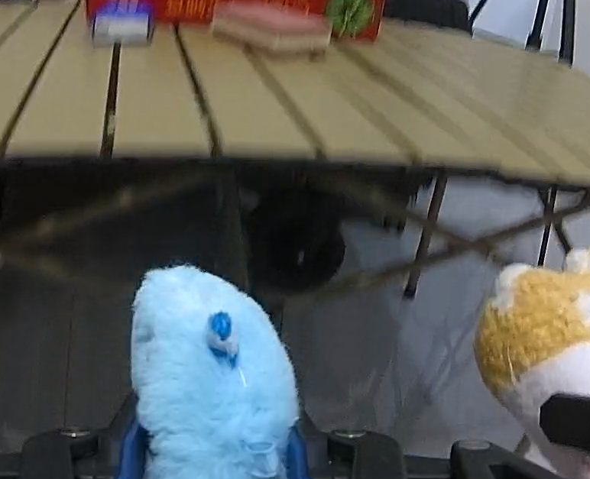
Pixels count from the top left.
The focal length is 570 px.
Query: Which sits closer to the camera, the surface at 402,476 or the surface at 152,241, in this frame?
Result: The surface at 402,476 is the nearer one.
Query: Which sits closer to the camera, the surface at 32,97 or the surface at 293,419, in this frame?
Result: The surface at 293,419 is the nearer one.
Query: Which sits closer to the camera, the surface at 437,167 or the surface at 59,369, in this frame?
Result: The surface at 437,167 is the nearer one.
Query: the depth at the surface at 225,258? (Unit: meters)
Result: Depth: 1.09 metres.
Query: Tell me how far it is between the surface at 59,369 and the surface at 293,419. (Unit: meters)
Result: Around 0.77 metres, point to point.
